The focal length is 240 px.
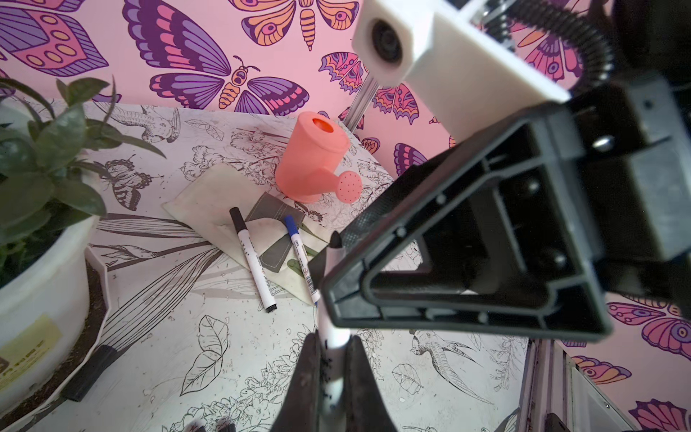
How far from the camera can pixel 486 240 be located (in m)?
0.084

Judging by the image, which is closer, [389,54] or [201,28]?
[389,54]

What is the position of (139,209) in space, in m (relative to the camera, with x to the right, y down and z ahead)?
(-0.233, -0.002, 0.294)

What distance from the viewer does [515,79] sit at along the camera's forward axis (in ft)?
0.299

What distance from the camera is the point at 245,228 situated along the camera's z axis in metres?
0.322

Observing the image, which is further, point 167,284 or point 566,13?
point 167,284

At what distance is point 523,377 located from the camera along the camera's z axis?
0.434m

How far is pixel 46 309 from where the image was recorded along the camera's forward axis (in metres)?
0.137

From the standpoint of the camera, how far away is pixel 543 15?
0.354 feet

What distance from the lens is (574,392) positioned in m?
0.466

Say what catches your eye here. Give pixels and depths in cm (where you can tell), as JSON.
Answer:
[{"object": "folded cloth", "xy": [201, 201], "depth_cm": 32.9}, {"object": "blue-capped pen", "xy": [301, 258]}, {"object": "black-capped pen", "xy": [253, 261], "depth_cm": 30.2}, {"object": "white pen", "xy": [329, 325]}, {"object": "coral watering can", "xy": [312, 156], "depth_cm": 37.5}]

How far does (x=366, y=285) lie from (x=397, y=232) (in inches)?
0.74

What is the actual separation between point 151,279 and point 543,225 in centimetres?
31.8

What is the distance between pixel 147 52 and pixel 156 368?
16.24 inches

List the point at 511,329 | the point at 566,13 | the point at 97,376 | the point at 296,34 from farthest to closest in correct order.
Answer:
the point at 296,34
the point at 97,376
the point at 566,13
the point at 511,329

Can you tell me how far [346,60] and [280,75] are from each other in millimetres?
189

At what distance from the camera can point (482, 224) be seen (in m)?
0.084

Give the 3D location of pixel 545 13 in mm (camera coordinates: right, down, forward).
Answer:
(95, -81, 107)
